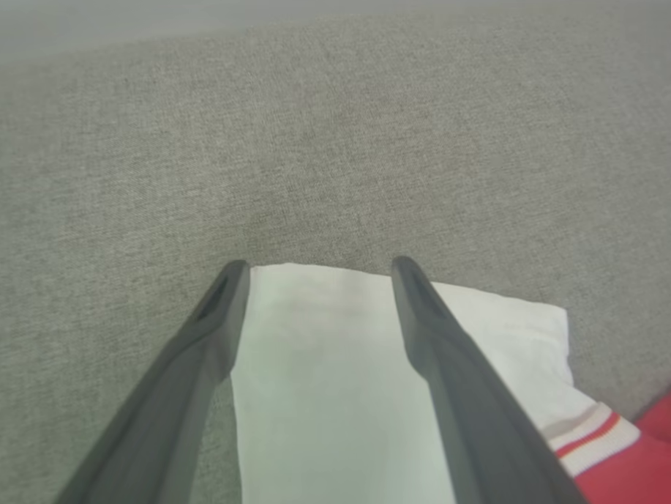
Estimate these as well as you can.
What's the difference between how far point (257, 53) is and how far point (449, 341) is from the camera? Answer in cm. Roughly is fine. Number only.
13
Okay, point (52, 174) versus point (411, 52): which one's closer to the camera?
point (52, 174)
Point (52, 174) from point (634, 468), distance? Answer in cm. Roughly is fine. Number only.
29
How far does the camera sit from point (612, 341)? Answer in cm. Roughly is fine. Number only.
17
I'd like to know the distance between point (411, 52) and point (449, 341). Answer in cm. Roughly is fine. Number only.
20
